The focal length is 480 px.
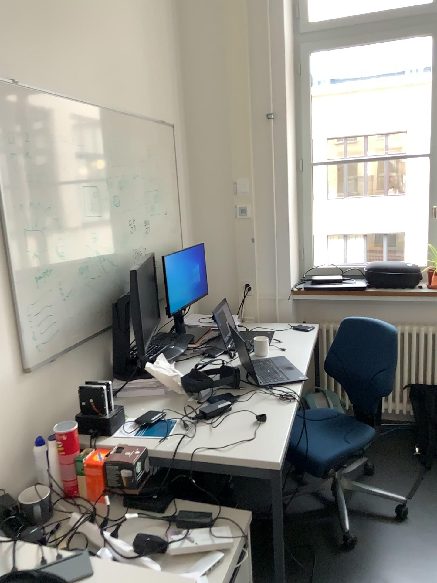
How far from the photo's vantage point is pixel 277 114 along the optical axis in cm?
302

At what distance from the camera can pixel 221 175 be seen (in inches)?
125

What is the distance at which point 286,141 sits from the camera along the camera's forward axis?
310cm

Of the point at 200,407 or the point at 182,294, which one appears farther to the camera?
the point at 182,294

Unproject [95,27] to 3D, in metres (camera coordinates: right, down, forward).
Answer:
(-0.54, -1.14, 2.15)

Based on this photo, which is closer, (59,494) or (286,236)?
(59,494)

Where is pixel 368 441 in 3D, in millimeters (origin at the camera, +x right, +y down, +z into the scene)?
(727, 754, 2324)

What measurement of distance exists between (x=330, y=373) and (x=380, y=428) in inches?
35.3

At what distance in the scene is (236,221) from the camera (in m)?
3.18

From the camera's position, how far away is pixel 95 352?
7.03 feet

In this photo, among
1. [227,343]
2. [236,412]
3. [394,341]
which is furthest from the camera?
[227,343]

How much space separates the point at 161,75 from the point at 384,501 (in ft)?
8.52

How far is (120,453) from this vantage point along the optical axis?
1.62m

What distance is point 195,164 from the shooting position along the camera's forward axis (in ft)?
10.6

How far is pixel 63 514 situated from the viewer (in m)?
1.54

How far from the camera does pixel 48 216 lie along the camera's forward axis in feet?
6.00

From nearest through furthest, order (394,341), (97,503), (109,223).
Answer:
(97,503) → (109,223) → (394,341)

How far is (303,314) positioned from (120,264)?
1453 mm

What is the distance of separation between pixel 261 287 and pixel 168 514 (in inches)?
72.9

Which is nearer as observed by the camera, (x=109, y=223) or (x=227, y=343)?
(x=109, y=223)

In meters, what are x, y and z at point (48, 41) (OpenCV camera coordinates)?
(-0.65, -0.93, 1.85)

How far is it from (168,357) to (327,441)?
0.87 metres

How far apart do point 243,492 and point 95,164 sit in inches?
72.1
